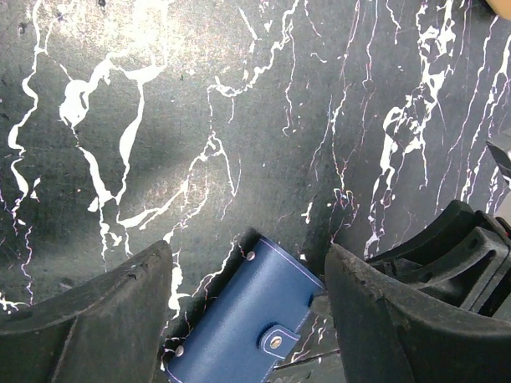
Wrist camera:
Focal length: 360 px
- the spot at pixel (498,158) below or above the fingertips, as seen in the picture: above
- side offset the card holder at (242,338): 0.4 cm left
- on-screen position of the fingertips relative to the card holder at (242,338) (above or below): above
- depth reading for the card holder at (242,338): 22.9 cm
